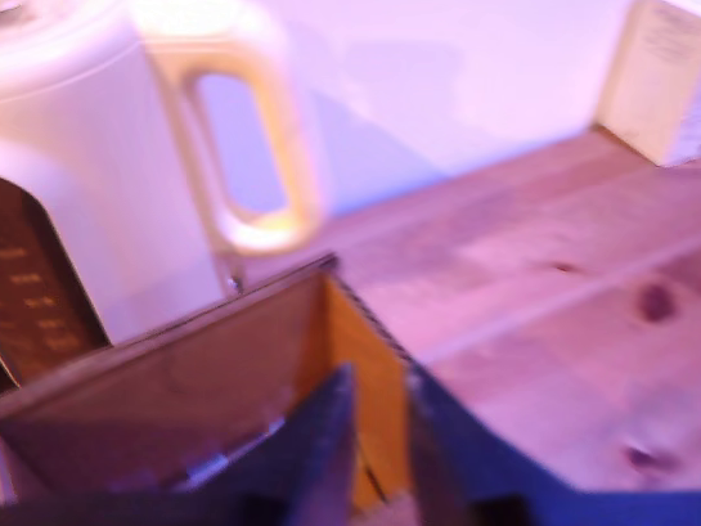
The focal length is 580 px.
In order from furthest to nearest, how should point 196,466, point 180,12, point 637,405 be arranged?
point 637,405 → point 196,466 → point 180,12

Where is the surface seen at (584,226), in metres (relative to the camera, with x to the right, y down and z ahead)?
(0.209, -0.032, 0.517)

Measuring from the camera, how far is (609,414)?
0.391m

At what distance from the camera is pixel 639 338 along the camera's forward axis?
0.433 meters

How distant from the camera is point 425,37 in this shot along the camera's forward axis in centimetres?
46.5

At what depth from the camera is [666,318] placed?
445mm

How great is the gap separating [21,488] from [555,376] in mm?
331

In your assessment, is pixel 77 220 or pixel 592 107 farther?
pixel 592 107

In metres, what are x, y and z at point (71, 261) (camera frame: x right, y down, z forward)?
(-0.129, -0.001, 0.272)

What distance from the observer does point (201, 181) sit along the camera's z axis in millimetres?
305

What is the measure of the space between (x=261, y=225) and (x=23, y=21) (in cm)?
14.9

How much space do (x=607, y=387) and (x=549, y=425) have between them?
0.178ft

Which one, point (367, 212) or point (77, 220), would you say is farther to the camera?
point (367, 212)

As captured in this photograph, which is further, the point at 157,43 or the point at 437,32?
the point at 437,32

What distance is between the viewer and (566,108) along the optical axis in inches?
23.22

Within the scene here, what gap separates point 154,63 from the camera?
0.255 m

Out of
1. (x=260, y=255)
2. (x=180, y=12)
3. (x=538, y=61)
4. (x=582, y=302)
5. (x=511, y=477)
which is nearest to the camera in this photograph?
(x=511, y=477)

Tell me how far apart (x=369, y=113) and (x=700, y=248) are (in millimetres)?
304

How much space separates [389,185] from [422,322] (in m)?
0.159

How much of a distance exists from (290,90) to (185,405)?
5.99 inches

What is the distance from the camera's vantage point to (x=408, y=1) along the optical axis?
438 mm

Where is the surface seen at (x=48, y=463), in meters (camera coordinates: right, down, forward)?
(-0.121, 0.081, 0.237)

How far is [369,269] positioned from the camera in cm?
49.0
